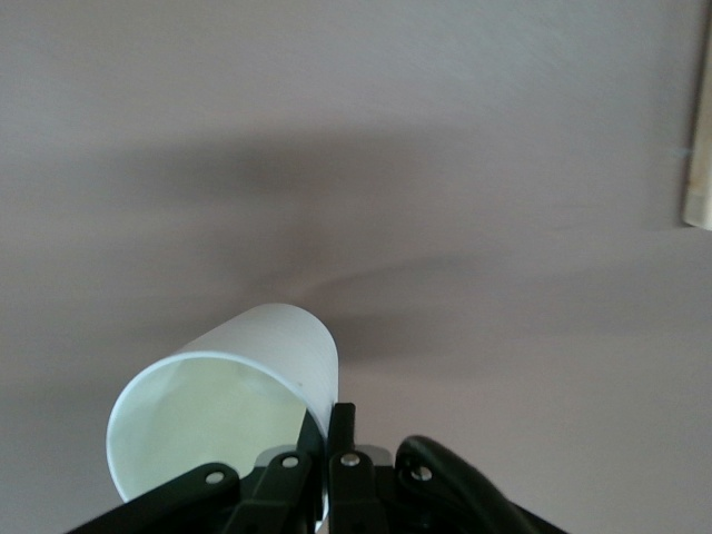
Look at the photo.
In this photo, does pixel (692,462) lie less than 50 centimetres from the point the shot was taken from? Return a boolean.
true
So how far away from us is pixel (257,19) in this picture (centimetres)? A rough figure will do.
~19 centimetres
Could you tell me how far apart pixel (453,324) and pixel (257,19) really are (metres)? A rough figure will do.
~0.18 metres
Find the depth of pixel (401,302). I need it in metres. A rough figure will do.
~0.23 metres
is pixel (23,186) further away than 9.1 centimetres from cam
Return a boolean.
true
